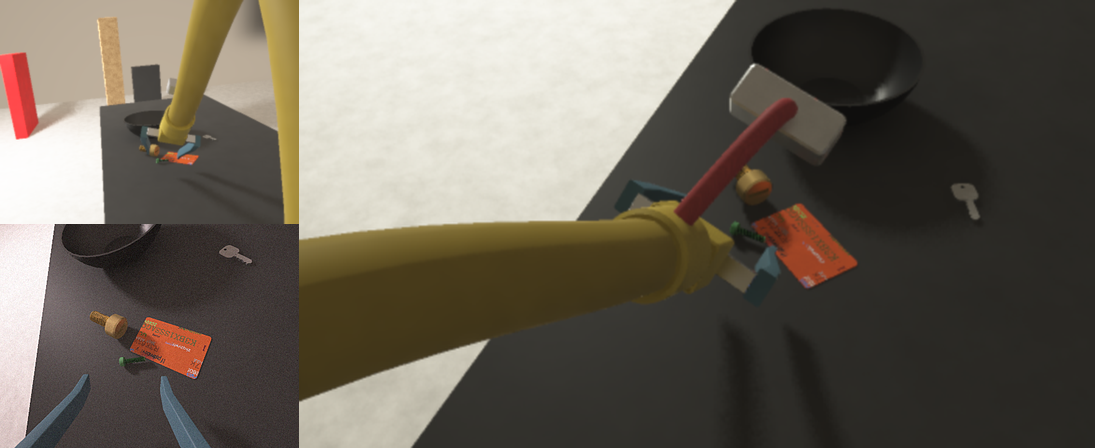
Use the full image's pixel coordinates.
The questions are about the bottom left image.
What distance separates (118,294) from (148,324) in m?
0.08

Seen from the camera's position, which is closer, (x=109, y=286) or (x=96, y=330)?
(x=96, y=330)

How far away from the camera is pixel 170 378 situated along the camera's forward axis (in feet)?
0.58

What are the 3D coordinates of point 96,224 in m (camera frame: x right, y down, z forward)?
(-0.105, -0.217, 0.294)

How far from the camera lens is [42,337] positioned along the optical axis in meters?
0.24

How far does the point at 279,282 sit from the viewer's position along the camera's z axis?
20.5 cm

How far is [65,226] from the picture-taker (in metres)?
0.25

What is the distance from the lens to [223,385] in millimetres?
167

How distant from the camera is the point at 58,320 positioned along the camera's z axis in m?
0.24

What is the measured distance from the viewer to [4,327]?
49.80 inches

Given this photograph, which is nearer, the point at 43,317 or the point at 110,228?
the point at 43,317

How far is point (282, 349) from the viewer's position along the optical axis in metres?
0.17

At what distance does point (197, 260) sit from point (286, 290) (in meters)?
0.12

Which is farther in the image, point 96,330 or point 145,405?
point 96,330

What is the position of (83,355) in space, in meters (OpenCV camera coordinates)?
(-0.094, 0.028, 0.210)

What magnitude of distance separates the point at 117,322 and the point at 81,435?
135 mm

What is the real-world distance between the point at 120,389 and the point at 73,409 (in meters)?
0.07
